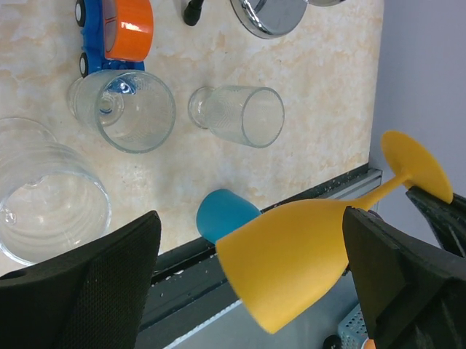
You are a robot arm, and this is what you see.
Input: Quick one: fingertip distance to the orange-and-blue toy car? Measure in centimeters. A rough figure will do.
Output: 22
